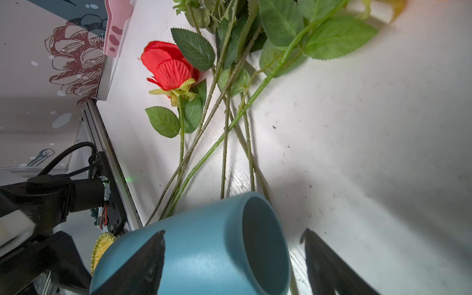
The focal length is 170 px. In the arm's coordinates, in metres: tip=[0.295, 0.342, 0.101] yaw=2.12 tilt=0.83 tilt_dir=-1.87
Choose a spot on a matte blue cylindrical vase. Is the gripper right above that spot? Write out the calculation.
Matte blue cylindrical vase: at (227, 254)
Going straight down, the gripper lands at: (284, 208)
Error right in the picture ~ -0.011 m
Error up in the picture ~ -0.013 m
Picture right, in the arm's axes = (cos(yaw), sin(yaw)) = (cos(2.12), sin(2.12)) = (-0.522, 0.853)
Picture up, in the arm's axes = (-sin(yaw), cos(yaw)) = (-0.853, -0.522)
Move = error right * picture right + error up * picture up = -0.011 * (-0.522, 0.853) + (-0.013) * (-0.853, -0.522) = (0.017, -0.003) m
Target = tip + move = (0.295, 0.342) + (0.017, -0.003) = (0.312, 0.339) m
Length of the move = sqrt(0.017**2 + (-0.003)**2) = 0.017 m
Lined up (within 0.02 m)? 0.017 < 0.02, so yes
